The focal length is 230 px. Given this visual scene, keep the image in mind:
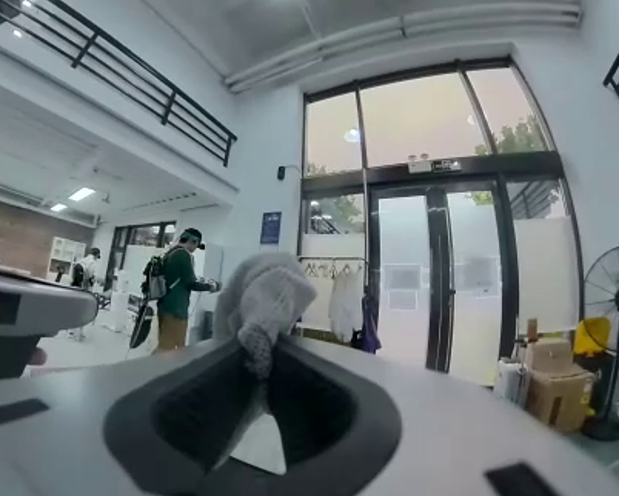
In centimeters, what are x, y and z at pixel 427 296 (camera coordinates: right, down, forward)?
(136.0, 56.5, 265.6)

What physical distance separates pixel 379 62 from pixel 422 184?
2.086 metres

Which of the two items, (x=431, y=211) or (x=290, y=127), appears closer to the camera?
(x=431, y=211)

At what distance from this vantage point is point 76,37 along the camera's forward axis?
43.55 inches

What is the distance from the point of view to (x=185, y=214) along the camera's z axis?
382.0 centimetres

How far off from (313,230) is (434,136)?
2.135m

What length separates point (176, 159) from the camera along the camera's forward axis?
2393 mm

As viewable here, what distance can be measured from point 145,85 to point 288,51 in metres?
2.374

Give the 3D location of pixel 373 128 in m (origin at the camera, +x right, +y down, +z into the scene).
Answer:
(1.007, -1.732, 3.231)

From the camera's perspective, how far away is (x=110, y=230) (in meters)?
4.279

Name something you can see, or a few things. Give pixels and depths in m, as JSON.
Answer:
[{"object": "cloth", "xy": [265, 296], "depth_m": 0.107}]

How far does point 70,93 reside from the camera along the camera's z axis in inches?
43.56

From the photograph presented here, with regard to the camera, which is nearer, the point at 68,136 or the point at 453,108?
the point at 68,136

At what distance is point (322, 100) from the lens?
3646 millimetres

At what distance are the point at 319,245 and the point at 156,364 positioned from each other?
317.2cm

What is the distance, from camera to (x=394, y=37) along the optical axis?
2813 mm

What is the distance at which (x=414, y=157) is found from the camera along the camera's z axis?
9.664 feet

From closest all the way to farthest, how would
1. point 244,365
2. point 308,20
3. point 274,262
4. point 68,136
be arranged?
point 244,365, point 274,262, point 68,136, point 308,20
